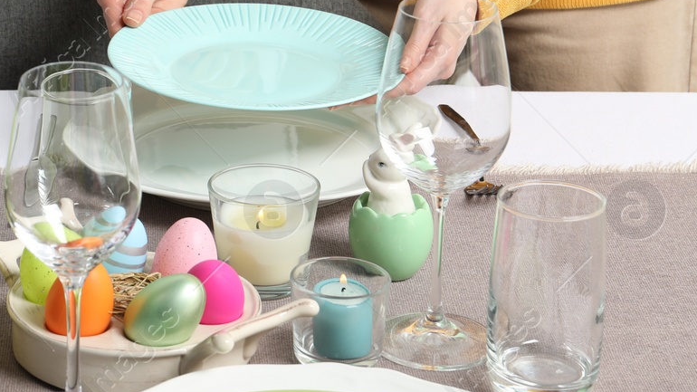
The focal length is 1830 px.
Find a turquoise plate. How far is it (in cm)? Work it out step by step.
Pixel: (253, 55)
Edges: (108, 49), (380, 61)
Apparent size = √((380 - 108)² + (61 - 49)²) = 272 px
Physical size ≈ 21.3 cm
Depth = focal length × physical size / apparent size = 1830 × 21.3 / 272 = 143.3 cm
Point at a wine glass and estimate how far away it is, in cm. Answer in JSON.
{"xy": [64, 203], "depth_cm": 98.4}
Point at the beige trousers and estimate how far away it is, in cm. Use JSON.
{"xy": [597, 43], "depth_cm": 180.1}
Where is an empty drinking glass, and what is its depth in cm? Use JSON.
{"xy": [547, 294], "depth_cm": 104.2}
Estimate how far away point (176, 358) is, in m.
1.058
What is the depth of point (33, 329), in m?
1.062
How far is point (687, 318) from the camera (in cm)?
112.5
